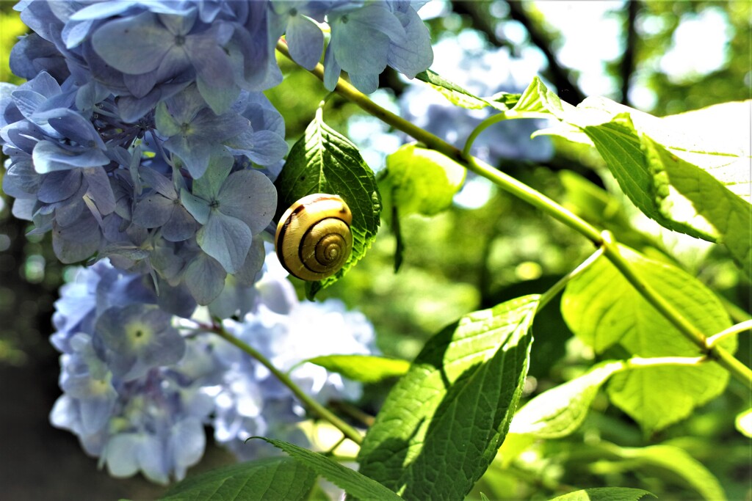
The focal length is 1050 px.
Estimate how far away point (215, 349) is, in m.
0.43
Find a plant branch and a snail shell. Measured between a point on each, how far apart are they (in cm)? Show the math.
Plant branch: pixel (288, 384), depth ~ 41.0 cm
Snail shell: pixel (314, 237), depth ~ 30.6 cm
Difference across the image ~ 5.8 cm
Depth difference = 41.0 - 30.6 = 10.4 cm
Distance = sqrt(difference across the image**2 + depth difference**2) = sqrt(5.8**2 + 10.4**2) = 11.9 cm
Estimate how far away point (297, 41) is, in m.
0.29
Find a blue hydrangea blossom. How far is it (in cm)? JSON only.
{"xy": [190, 372], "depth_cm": 41.8}
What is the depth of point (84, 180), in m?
0.30
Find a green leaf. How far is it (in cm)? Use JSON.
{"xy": [332, 177], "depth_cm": 32.4}
